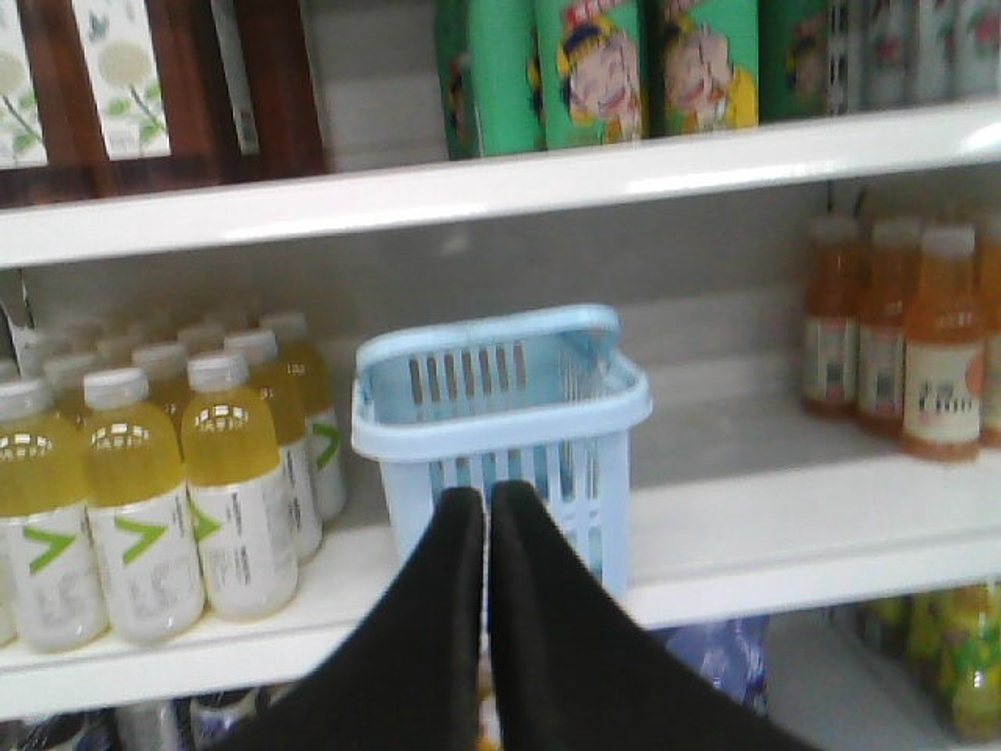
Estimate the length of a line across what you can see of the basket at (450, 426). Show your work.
Actual span ≈ 17.8 cm
Edge pixels: (353, 413), (627, 452)
Apparent span = sqrt((627 - 353)^2 + (452 - 413)^2) = 277 px
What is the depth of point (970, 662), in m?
0.755
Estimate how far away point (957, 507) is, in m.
0.616
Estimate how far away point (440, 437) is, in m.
0.460
